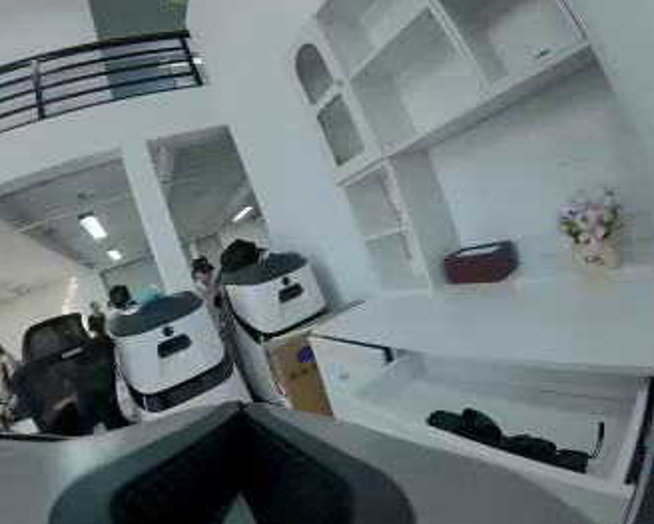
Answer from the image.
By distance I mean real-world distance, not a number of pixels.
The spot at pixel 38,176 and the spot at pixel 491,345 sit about 2.78 m from each other.
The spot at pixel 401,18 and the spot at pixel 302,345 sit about 1.41 m from each other.
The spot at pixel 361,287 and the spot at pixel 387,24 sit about 1.29 m from each other.
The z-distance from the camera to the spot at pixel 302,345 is 1.34 m.
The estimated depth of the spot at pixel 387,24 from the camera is 1.04 m.
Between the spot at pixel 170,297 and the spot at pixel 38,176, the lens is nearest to the spot at pixel 170,297.
